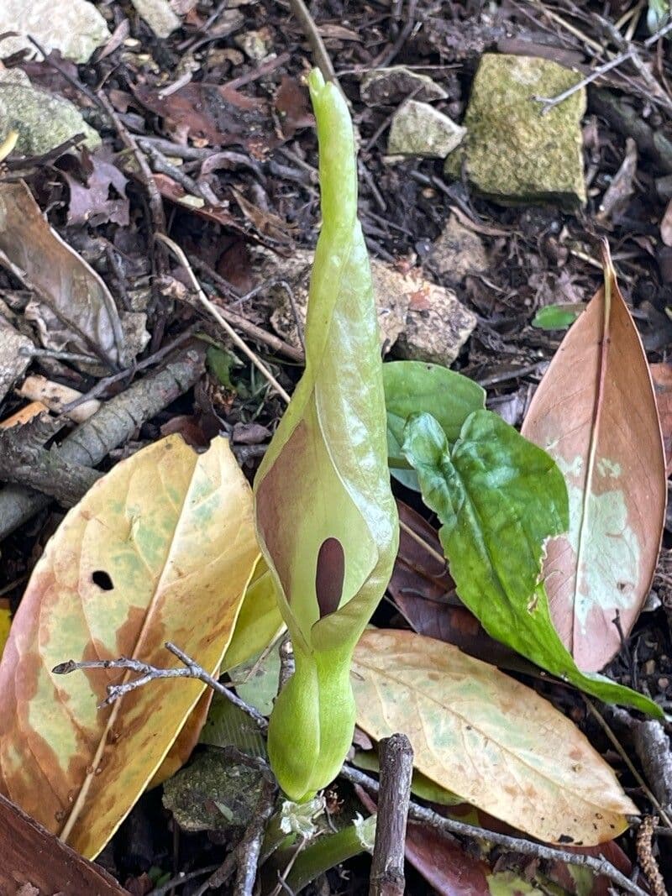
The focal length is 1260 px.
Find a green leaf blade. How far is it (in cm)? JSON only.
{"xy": [501, 535], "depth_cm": 31.9}
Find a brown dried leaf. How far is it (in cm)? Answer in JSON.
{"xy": [601, 475], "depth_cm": 34.3}
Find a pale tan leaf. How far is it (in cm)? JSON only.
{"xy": [486, 737], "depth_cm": 30.9}
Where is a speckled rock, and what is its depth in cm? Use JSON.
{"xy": [522, 133], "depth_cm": 42.5}
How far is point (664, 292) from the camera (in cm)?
41.8
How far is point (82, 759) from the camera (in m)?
0.28
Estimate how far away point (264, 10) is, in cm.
44.1
